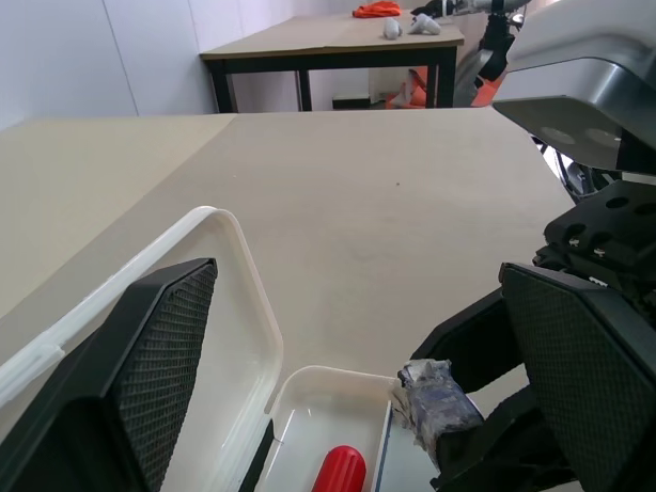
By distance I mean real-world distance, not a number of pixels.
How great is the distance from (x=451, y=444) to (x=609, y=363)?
0.07 m

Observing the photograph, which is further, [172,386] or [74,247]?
[74,247]

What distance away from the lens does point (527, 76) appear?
0.10 metres

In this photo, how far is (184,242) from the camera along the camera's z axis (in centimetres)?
14.5

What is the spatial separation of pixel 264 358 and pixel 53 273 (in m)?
0.22

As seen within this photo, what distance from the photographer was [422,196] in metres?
0.37

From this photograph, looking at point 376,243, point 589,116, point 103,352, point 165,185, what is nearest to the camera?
point 103,352

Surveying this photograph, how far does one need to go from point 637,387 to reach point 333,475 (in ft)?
0.41

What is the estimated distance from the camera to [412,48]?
1088mm

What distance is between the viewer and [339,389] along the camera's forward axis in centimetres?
19.8

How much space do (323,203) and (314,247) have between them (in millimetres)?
72

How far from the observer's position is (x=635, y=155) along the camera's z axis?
0.321 ft

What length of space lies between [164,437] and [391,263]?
0.762ft

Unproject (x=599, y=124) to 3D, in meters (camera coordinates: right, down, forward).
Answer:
(0.059, -0.027, 0.091)

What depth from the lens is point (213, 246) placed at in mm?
160

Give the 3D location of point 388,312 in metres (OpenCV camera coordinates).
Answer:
(0.035, 0.039, 0.247)

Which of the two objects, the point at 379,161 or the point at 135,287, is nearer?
the point at 135,287

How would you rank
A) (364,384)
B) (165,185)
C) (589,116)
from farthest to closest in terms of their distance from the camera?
(165,185) > (364,384) > (589,116)

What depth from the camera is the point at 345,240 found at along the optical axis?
31.7 centimetres

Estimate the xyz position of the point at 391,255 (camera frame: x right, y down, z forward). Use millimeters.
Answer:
(44, 7, 297)

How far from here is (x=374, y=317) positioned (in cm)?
24.4

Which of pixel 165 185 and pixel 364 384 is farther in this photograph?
pixel 165 185

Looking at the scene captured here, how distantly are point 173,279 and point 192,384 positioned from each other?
0.074 ft
